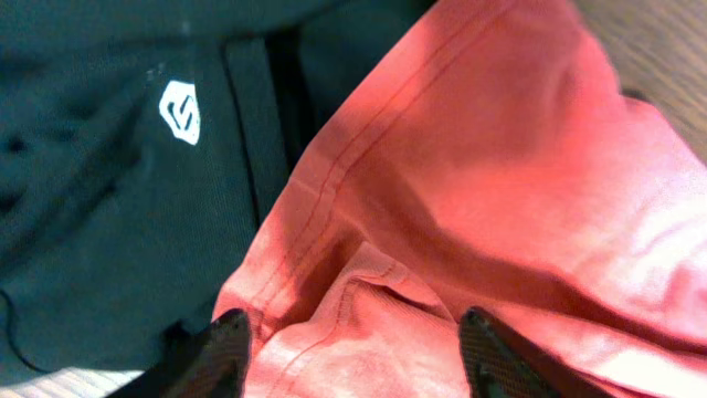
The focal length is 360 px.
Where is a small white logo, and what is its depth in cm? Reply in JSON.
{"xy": [178, 103], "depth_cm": 11.6}
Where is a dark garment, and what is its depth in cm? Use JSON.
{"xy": [136, 208], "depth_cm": 12.6}
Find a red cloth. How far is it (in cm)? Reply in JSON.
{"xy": [497, 188], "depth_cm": 14.6}
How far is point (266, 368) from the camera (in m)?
0.129
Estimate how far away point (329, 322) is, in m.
0.129
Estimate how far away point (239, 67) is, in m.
0.115
